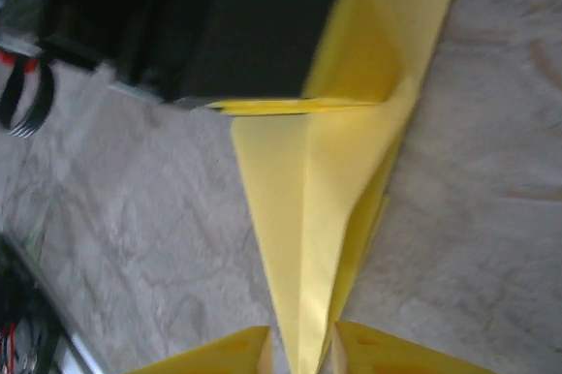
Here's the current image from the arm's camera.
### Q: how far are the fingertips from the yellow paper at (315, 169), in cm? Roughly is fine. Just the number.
9

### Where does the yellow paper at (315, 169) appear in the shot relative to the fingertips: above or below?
above

